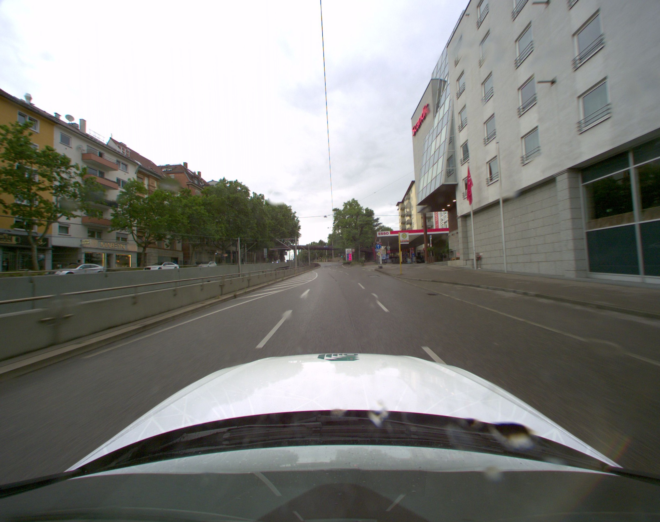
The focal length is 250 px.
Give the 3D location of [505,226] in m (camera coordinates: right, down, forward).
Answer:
(11.25, -2.13, 16.31)

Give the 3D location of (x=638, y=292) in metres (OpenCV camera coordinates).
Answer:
(8.92, 0.95, 7.24)

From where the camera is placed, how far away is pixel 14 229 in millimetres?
25318

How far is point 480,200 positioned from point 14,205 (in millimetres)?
38348

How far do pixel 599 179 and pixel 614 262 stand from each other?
372cm

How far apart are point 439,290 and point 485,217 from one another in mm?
10588

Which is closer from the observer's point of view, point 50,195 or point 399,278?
point 399,278

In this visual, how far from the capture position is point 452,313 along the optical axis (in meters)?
6.91

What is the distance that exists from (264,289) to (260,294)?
2059 mm

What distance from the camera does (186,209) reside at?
40150mm

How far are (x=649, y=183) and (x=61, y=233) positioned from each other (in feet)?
167

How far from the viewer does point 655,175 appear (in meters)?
11.0

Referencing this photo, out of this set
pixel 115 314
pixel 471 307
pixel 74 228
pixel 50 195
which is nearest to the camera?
pixel 115 314

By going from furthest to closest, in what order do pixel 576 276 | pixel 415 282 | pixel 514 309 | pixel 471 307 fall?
1. pixel 415 282
2. pixel 576 276
3. pixel 471 307
4. pixel 514 309

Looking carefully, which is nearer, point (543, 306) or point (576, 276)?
point (543, 306)

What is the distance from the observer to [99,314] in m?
5.24

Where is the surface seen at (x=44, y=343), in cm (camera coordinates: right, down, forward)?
(-497, 142, 422)

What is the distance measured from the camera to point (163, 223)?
3324 centimetres

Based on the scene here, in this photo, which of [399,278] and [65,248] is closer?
[399,278]

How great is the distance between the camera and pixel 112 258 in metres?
35.7

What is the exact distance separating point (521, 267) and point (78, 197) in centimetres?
4051

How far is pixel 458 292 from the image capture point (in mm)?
10363

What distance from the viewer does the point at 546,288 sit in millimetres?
9169
